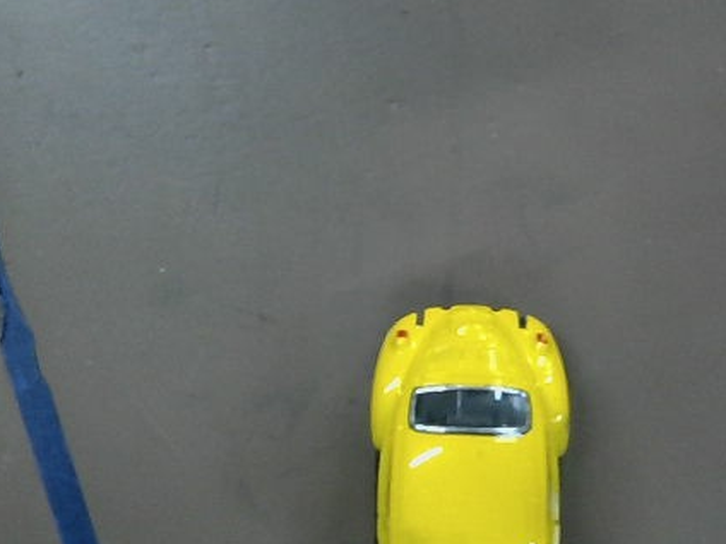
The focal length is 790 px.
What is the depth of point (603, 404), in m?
0.203
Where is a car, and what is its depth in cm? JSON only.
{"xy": [470, 385], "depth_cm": 17.7}
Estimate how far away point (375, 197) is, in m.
0.203
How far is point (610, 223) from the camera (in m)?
0.199
